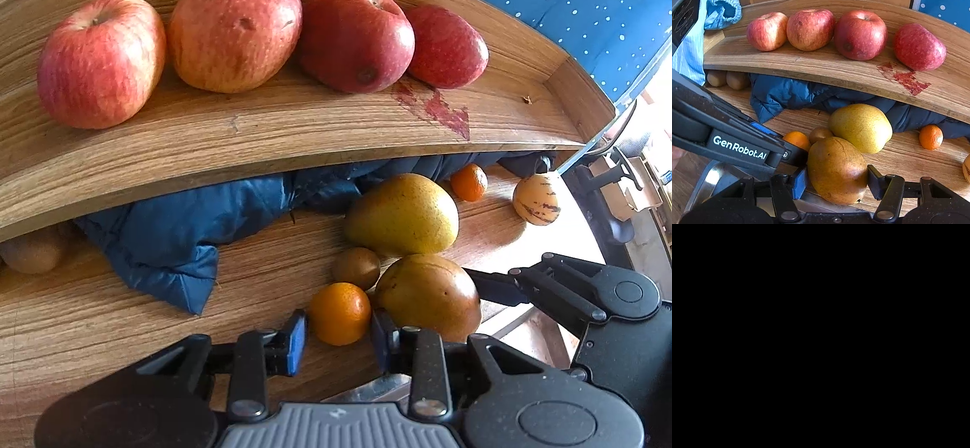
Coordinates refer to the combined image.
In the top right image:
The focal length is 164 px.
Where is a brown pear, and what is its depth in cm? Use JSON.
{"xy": [837, 171], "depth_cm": 11.8}
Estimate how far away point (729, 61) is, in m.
0.206
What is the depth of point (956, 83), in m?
0.178
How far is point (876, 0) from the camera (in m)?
0.178
